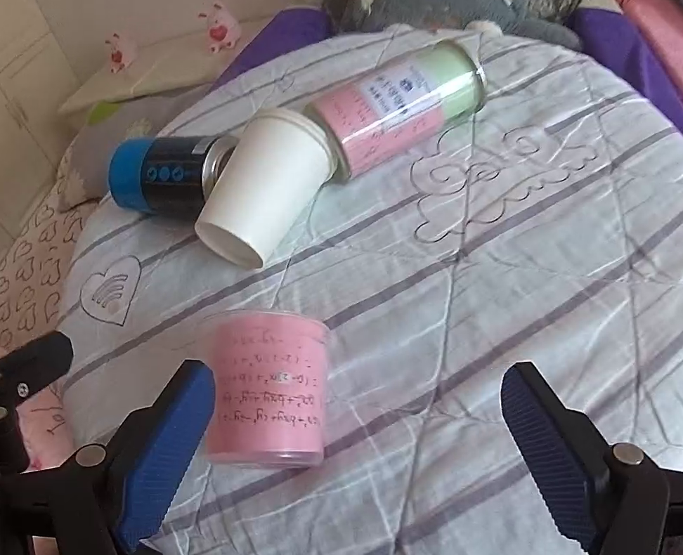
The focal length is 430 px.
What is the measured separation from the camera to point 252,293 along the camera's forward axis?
11.09 inches

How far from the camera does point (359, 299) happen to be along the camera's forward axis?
0.260 meters

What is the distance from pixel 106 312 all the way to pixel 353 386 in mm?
203

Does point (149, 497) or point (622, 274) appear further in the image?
point (622, 274)

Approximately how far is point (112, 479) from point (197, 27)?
5.586 ft

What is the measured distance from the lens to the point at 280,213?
27.3 cm

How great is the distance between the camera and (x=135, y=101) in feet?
3.918

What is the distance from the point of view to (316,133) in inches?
10.99

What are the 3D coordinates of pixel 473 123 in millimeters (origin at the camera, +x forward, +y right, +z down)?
(336, 111, -129)

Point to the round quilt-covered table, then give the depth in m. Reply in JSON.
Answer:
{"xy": [504, 306], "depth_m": 0.233}

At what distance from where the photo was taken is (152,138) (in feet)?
1.053

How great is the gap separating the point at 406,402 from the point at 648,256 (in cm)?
17.7

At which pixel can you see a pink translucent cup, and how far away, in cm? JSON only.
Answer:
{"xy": [266, 388], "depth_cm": 18.2}

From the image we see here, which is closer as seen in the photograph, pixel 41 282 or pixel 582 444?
pixel 582 444

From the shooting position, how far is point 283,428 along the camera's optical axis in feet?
0.579

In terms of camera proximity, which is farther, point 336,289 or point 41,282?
point 41,282

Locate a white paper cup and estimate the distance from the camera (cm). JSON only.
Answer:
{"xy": [263, 194], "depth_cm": 26.6}

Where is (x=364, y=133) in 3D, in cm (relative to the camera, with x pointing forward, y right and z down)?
(28.4, 1.5, -9.7)

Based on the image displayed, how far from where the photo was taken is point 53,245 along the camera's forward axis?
1.136 m

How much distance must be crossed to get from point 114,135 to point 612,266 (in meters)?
1.299
